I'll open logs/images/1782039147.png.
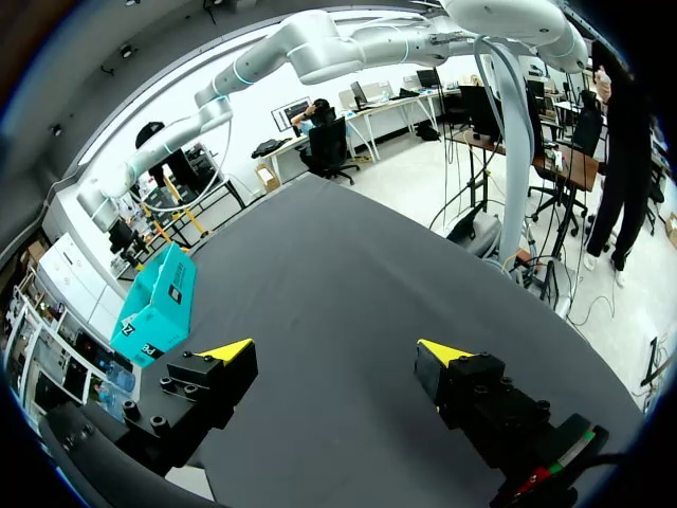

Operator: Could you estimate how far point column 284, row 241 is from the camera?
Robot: I'd say 26.6in.
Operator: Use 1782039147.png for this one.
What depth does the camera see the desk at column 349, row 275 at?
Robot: Roughly 18.6in from the viewpoint.
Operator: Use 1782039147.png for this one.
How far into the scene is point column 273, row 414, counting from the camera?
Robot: It's 11.7in away.
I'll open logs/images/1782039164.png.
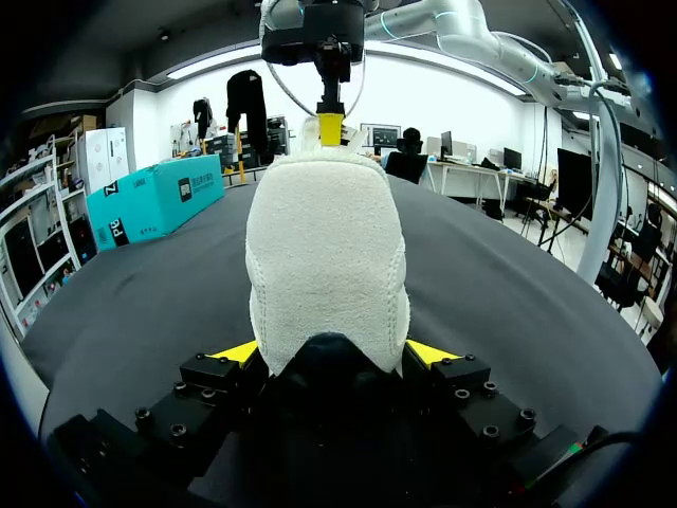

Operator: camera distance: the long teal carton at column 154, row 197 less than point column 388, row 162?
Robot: Yes.
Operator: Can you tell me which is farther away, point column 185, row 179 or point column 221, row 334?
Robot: Point column 185, row 179, I'd say.
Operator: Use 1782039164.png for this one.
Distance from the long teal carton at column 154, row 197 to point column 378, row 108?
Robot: 129.6in
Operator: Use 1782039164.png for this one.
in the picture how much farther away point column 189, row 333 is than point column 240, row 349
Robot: 2.5in behind.
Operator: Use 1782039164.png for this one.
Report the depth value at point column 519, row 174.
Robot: 113.0in.
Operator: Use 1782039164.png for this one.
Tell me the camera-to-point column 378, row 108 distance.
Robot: It's roughly 105.8in from the lens.
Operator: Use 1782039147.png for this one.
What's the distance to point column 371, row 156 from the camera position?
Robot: Maybe 120.0in.
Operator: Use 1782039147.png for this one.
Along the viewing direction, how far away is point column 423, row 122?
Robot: Around 142.3in.
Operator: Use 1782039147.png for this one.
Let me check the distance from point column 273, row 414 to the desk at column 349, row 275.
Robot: That's roughly 12.3in.
